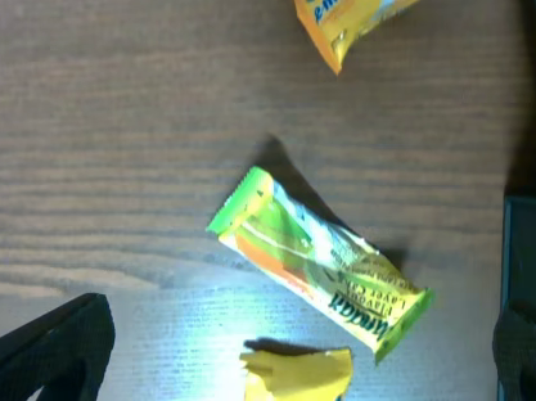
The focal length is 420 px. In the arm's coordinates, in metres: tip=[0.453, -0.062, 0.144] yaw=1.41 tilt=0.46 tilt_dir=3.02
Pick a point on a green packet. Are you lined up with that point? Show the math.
Green packet: at (315, 257)
Where the gripper would land: (303, 235)
Gap right in the picture ≈ 0.006 m
Gap up in the picture ≈ -0.012 m
Picture right, in the arm's axes = (cos(yaw), sin(yaw)) = (cos(1.41), sin(1.41)) = (0.160, 0.987)
Picture up, in the arm's axes = (-sin(yaw), cos(yaw)) = (-0.987, 0.160)
Move = gap right × picture right + gap up × picture up = 0.006 × (0.160, 0.987) + (-0.012) × (-0.987, 0.160) = (0.013, 0.004) m
Target = tip + move = (0.453, -0.062) + (0.013, 0.004) = (0.466, -0.058) m
Distance to move = √(0.013² + 0.004²) = 0.014 m
Lined up (within 0.02 m)? 0.014 < 0.02, so yes
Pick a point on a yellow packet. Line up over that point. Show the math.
Yellow packet: at (310, 377)
Where the gripper would land: (303, 235)
Gap right in the picture ≈ 0.004 m
Gap up in the picture ≈ -0.080 m
Picture right, in the arm's axes = (cos(yaw), sin(yaw)) = (cos(1.41), sin(1.41)) = (0.160, 0.987)
Picture up, in the arm's axes = (-sin(yaw), cos(yaw)) = (-0.987, 0.160)
Move = gap right × picture right + gap up × picture up = 0.004 × (0.160, 0.987) + (-0.080) × (-0.987, 0.160) = (0.080, -0.009) m
Target = tip + move = (0.453, -0.062) + (0.080, -0.009) = (0.533, -0.071) m
Distance to move = √(0.080² + (-0.009)²) = 0.081 m
Lined up before moving (within 0.02 m)? 0.081 ≥ 0.02, so no
